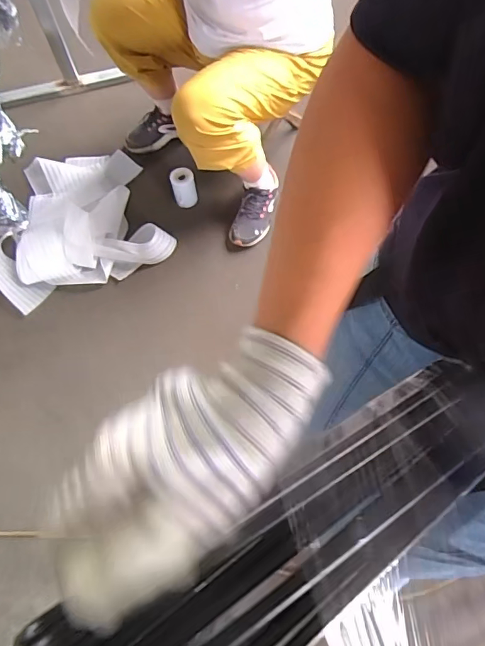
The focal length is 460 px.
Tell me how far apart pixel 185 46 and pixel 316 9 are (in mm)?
340

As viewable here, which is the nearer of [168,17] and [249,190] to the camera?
[168,17]

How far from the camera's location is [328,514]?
257 millimetres

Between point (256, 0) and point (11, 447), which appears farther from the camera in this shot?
point (11, 447)

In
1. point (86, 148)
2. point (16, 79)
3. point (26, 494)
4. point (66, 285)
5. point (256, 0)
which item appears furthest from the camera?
point (86, 148)

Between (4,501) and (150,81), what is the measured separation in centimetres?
115.1

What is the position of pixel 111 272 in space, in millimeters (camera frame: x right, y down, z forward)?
(-373, -146, 1304)

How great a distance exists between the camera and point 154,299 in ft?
4.207

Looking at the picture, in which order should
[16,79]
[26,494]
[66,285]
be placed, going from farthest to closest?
[16,79] > [66,285] > [26,494]

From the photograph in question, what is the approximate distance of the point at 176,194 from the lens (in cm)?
137.0

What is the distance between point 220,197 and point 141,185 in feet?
0.862

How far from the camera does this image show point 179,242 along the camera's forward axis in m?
1.350

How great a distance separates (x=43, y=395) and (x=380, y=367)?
96.7cm

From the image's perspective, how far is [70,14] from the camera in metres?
1.118

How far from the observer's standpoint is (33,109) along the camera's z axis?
161.8cm

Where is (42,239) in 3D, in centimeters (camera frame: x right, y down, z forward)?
(-55.0, -23.1, 125.6)

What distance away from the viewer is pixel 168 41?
1136 mm

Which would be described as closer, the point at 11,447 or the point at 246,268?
the point at 11,447

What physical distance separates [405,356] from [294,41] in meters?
0.948

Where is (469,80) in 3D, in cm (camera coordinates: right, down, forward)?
(8.8, -9.4, 17.5)

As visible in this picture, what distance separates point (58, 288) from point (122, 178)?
397 mm

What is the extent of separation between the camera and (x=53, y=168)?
1.440 m

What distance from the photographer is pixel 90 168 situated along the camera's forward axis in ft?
4.779
